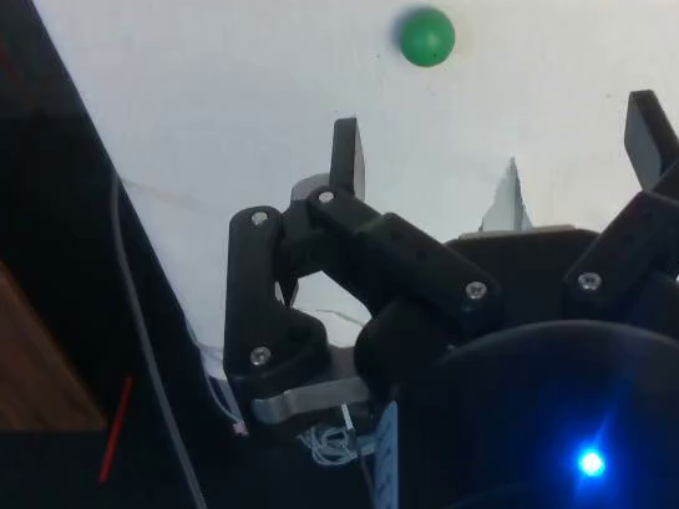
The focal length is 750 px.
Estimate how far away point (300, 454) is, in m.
1.159
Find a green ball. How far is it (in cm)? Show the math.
Pixel: (427, 32)
Endpoints: (427, 9), (427, 66)
Apparent size = 66 - 9 = 57 px
Real size ≈ 4.2 cm
Depth = focal length · real size / apparent size = 750 · 4.2 / 57 = 55.3 cm
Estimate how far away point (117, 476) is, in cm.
115.9
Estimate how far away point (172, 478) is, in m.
1.168
